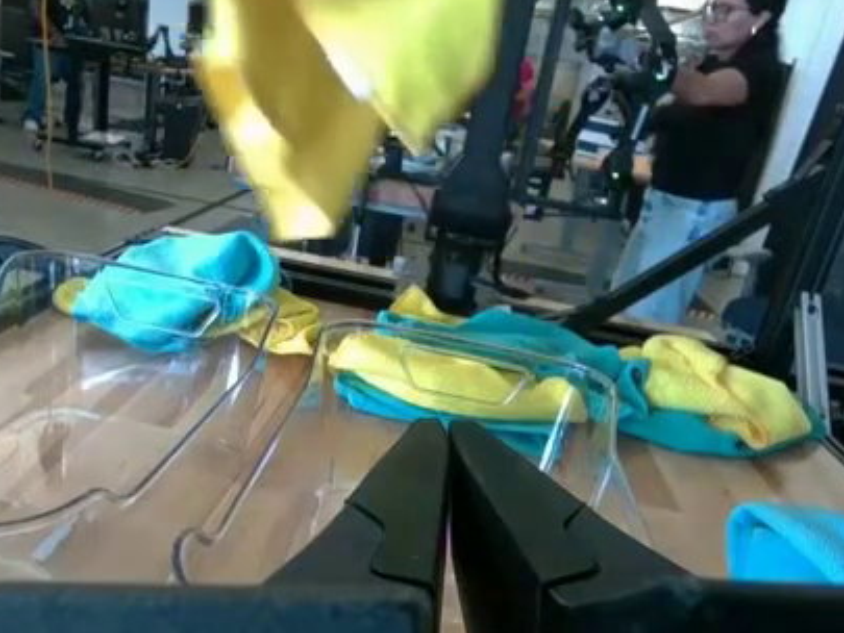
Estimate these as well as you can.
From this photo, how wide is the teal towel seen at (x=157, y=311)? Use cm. 14.7 centimeters
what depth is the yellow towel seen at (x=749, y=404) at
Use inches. 22.2 inches
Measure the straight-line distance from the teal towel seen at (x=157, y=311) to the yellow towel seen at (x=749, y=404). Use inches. 19.6 inches
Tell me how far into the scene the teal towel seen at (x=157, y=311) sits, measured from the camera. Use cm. 55.1 centimeters
